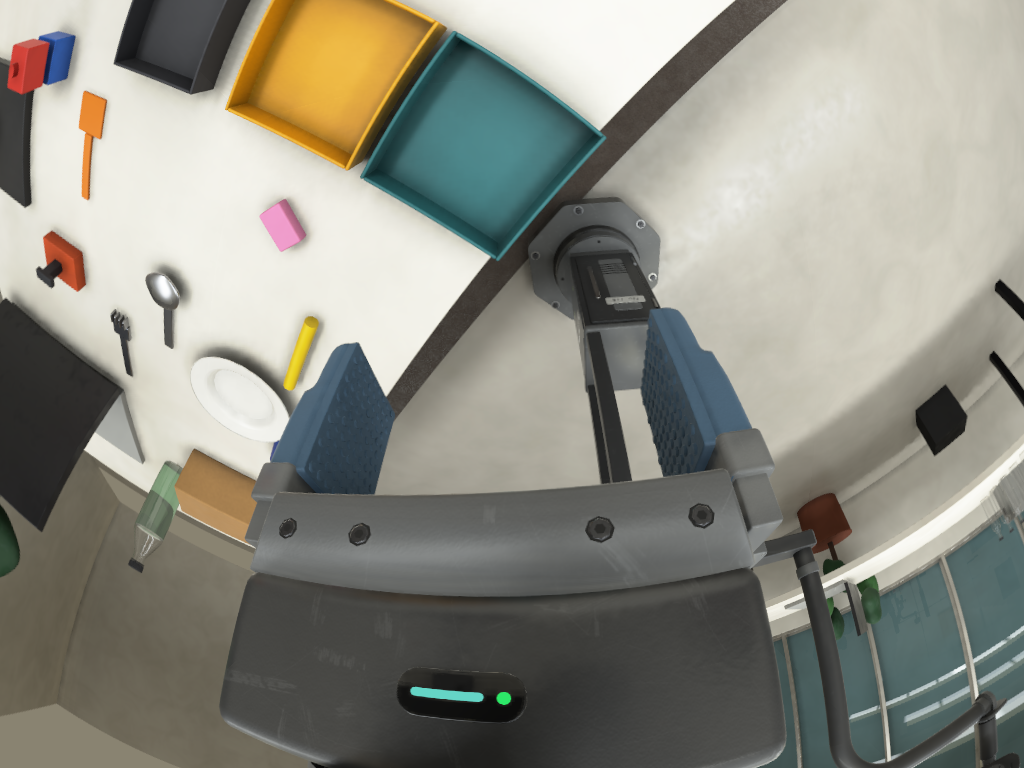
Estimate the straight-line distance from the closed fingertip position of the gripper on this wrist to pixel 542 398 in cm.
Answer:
136.7

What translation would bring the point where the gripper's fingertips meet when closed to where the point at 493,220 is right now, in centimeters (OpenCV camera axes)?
(-1.2, -12.0, 14.8)

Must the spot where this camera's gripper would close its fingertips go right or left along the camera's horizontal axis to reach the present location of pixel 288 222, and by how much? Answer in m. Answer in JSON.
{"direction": "left", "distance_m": 0.182}

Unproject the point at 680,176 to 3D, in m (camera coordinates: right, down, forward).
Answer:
(0.456, -0.562, 0.878)

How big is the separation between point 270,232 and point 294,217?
0.025 meters

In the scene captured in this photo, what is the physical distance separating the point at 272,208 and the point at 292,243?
3.6 cm

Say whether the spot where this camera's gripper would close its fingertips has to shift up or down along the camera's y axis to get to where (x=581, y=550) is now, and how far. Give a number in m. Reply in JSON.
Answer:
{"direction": "down", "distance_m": 0.032}

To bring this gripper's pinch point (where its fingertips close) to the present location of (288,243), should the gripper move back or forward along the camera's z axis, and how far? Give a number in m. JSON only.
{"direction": "forward", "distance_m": 0.146}

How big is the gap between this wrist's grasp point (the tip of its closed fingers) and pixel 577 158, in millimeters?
183

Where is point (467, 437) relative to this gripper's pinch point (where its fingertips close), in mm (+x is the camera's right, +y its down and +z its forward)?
(-192, 239, 1545)

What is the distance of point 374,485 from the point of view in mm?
124

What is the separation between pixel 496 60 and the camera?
17.6 cm

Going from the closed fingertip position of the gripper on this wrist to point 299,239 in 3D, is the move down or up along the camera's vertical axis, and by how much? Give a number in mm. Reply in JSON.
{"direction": "up", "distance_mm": 116}

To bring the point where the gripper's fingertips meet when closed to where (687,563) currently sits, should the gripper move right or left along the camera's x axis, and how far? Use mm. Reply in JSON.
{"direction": "right", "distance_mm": 30}

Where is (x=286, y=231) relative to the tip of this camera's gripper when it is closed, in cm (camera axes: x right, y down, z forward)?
(-18.7, -12.2, 13.8)

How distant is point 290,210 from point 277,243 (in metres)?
0.031

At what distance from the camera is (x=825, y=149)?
2.398ft

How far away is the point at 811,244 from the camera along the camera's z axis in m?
0.957

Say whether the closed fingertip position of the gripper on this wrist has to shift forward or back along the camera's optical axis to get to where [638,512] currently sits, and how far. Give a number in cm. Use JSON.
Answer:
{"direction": "back", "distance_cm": 7.1}

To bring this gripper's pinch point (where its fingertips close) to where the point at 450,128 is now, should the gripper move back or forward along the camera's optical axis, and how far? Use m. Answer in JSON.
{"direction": "forward", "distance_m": 0.097}
